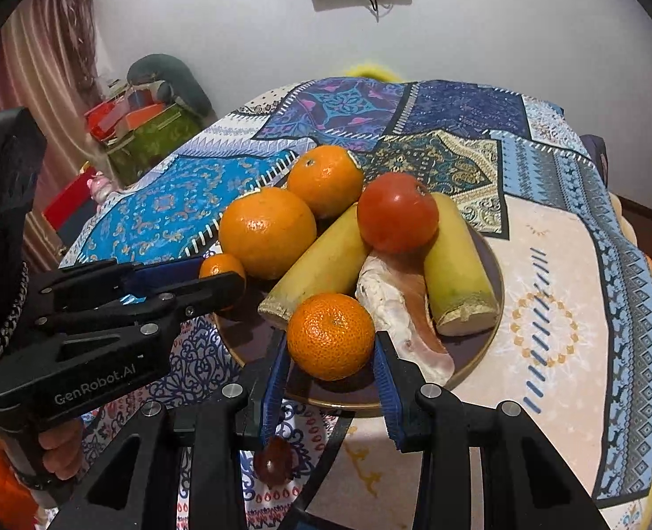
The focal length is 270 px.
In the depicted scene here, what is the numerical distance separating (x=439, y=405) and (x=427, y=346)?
5.3 cm

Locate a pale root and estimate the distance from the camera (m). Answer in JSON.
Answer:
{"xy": [394, 316], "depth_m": 0.126}

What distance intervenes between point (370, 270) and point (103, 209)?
15.71 inches

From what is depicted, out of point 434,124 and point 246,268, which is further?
point 434,124

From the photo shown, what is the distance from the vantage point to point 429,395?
2.82 inches

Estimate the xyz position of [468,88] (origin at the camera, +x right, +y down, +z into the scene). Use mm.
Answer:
(250, -315, 362)

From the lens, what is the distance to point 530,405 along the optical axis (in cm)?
10.8

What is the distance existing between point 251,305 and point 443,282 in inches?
4.63

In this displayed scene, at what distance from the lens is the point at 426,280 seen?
0.499ft

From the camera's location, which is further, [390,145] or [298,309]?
[390,145]

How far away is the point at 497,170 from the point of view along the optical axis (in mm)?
250

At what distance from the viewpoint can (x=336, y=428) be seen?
125 mm

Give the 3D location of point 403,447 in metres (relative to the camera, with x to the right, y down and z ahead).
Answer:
(0.022, 0.051, 0.062)

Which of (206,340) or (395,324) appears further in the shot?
(206,340)

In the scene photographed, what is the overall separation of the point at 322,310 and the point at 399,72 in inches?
48.77

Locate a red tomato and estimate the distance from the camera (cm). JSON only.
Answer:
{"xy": [398, 213], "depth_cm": 14.0}

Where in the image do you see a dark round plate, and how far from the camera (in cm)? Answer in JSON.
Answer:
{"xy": [491, 268], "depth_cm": 15.7}

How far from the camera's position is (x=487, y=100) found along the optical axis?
0.327m

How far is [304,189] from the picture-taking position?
19.4 cm

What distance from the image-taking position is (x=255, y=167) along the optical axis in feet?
1.092
